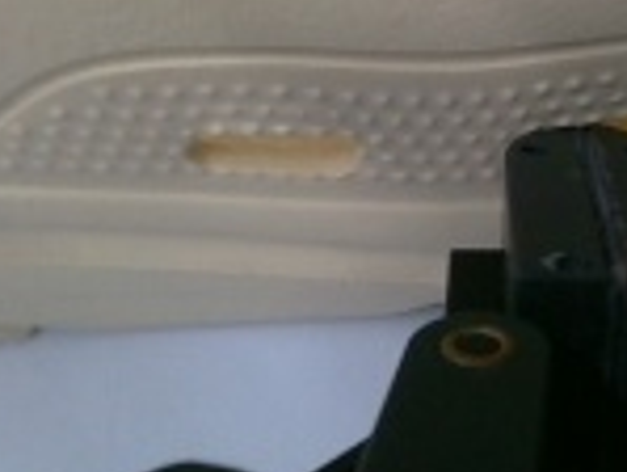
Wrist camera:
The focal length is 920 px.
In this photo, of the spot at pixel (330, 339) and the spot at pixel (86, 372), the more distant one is the spot at pixel (86, 372).
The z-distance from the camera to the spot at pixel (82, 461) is 141 millimeters.
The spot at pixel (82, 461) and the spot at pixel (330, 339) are 44 millimeters apart.
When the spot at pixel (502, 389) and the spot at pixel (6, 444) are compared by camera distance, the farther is the spot at pixel (6, 444).
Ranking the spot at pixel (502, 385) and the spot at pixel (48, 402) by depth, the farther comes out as the spot at pixel (48, 402).
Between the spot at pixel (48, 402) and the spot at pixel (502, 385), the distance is 94 millimeters.
